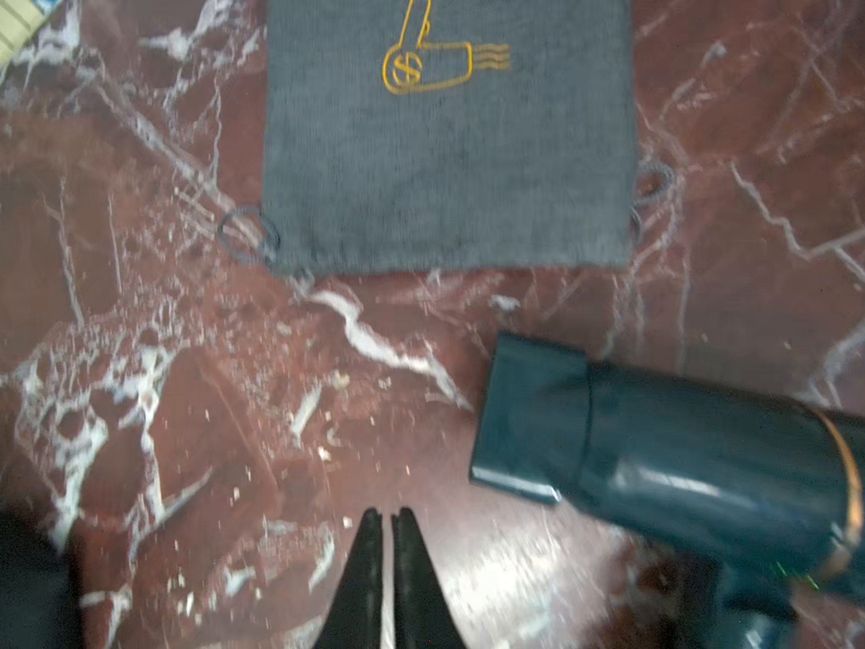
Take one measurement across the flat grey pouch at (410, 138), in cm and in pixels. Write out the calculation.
True span ≈ 20.6 cm
Edge pixels: (264, 138), (636, 138)
Span in pixels = 636 - 264 = 372 px
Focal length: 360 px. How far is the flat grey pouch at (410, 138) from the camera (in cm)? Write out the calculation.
Depth = focal length · true span / span in pixels = 360 · 20.6 / 372 = 19.9 cm
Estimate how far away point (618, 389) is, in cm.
14.8
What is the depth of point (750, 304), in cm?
18.3
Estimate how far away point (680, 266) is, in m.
0.190
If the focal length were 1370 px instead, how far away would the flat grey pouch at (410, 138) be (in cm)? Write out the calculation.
Depth = focal length · true span / span in pixels = 1370 · 20.6 / 372 = 75.9 cm
